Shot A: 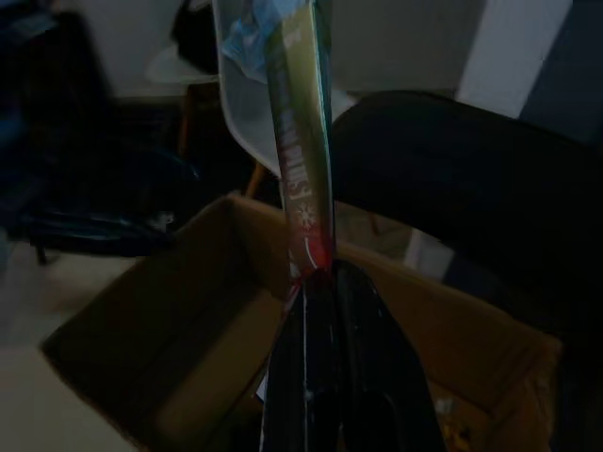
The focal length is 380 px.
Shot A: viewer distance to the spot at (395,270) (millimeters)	385
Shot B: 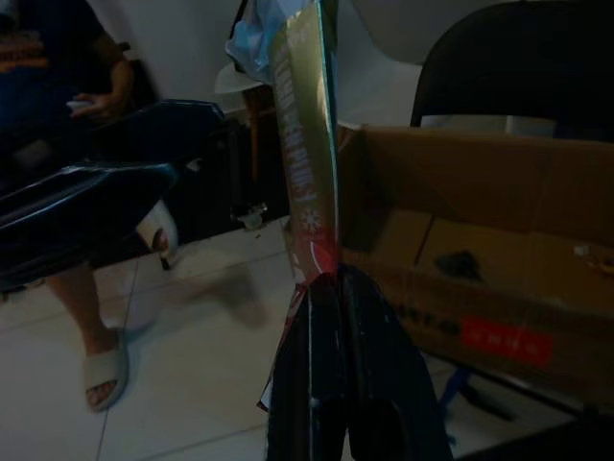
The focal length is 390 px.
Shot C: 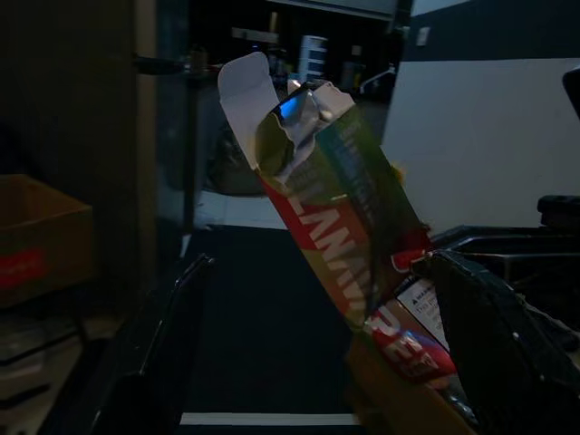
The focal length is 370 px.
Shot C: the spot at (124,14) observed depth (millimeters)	891
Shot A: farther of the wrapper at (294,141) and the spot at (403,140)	spot at (403,140)
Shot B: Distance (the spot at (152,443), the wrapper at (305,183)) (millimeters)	940
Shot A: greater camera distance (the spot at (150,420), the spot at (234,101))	spot at (234,101)
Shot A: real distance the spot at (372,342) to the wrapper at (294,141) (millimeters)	70
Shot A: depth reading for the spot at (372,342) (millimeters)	71
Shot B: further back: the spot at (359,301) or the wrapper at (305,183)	wrapper at (305,183)
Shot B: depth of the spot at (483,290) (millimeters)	377
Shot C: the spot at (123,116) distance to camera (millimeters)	944
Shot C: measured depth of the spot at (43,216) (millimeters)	851
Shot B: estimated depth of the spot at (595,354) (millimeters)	365
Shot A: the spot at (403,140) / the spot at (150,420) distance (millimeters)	420
